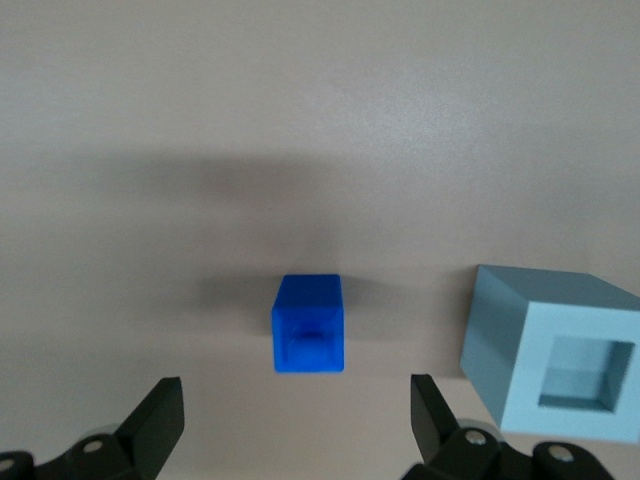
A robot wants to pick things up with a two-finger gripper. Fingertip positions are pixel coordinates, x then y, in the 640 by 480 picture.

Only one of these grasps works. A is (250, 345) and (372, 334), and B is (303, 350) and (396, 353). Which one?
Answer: A

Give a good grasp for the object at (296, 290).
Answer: [[262, 323], [357, 322]]

